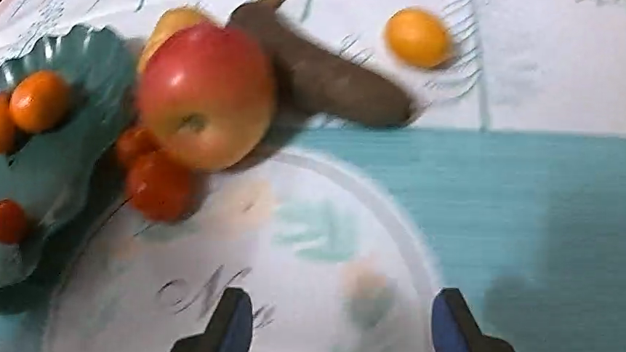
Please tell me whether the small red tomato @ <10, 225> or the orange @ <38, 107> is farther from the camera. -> the orange
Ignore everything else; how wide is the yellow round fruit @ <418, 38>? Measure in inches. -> 1.4 inches
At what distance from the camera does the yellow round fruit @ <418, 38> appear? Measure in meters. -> 0.216 meters
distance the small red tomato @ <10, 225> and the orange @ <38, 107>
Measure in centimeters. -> 8.4 centimeters
